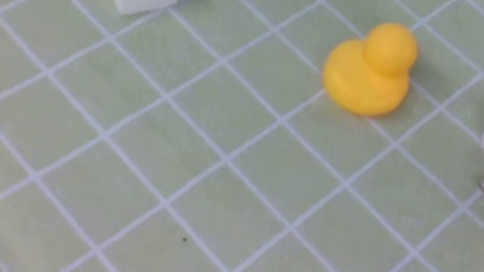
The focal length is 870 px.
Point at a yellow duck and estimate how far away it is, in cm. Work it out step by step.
Position in the image: (367, 70)
Edge pixels: (328, 94), (416, 54)
Size in the image = √((416 - 328)² + (94 - 54)²) = 97 px
Actual size ≈ 5.2 cm
Distance from the camera = focal length × actual size / size in the image = 870 × 5.2 / 97 = 46.6 cm
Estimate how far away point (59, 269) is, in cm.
39.1
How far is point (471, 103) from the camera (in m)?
0.50
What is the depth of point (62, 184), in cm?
41.6
